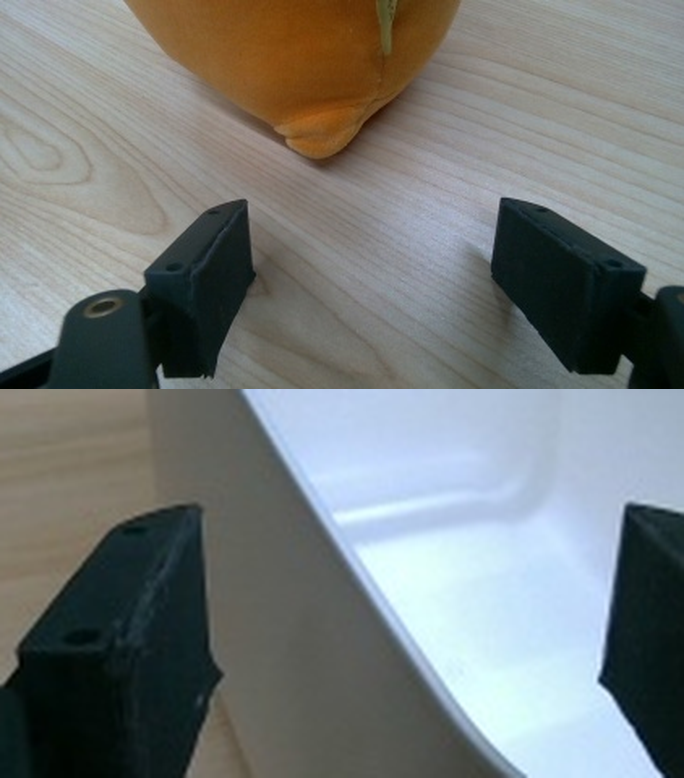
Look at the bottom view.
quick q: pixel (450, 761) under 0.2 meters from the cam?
Yes.
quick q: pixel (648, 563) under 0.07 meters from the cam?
No.
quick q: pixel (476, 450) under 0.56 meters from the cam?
Yes.
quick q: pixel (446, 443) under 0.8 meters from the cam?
Yes.
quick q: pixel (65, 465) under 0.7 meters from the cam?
Yes.
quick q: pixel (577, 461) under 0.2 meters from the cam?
No.
